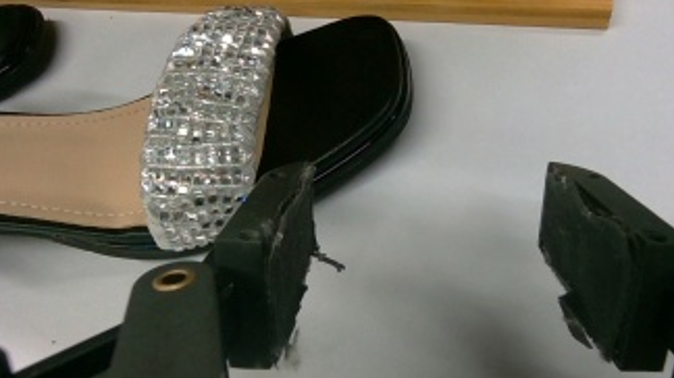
End to end, the rhinestone toe strap at x=200, y=140 spans about 84 millimeters.
The rhinestone toe strap at x=200, y=140 measures 30 millimeters across.
